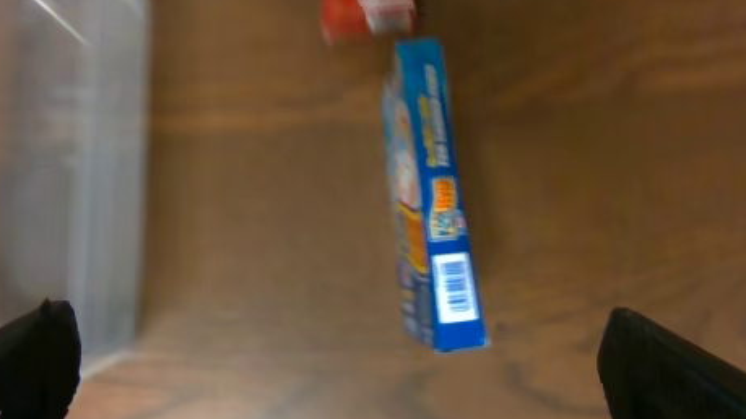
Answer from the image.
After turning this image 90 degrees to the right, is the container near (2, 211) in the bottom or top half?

top

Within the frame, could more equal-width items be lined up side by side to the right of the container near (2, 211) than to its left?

yes

